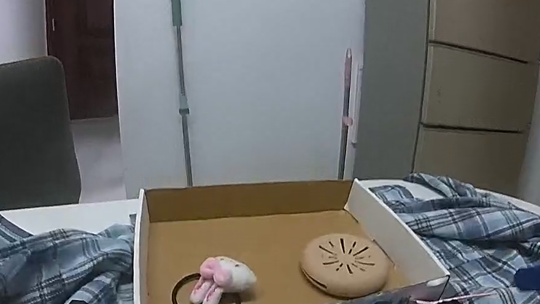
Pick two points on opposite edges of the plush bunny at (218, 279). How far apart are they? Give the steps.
Actual size ≈ 5.1 cm
Edges: (190, 298), (243, 263)
Size in pixels = √((243 - 190)² + (298 - 263)²) = 64 px
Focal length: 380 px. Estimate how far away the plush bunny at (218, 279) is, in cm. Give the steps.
Distance = focal length × actual size / size in pixels = 380 × 5.1 / 64 = 30.3 cm
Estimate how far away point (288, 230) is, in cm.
39.3
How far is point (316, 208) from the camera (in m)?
0.426
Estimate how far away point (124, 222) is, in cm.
42.7
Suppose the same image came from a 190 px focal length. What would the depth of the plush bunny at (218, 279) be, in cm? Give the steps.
Distance = focal length × actual size / size in pixels = 190 × 5.1 / 64 = 15.1 cm
